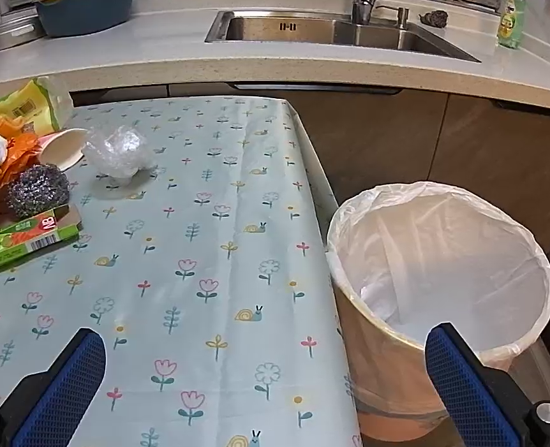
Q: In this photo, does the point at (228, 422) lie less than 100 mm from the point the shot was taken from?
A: No
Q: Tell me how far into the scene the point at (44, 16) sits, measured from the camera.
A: 777 mm
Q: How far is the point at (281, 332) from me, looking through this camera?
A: 270 mm
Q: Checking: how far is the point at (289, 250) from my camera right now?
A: 337 mm
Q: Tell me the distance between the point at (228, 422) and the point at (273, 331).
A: 75 mm
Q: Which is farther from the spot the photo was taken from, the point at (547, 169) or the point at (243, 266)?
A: The point at (547, 169)
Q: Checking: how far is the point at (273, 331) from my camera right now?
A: 271 mm
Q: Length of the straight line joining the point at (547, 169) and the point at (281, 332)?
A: 850 mm
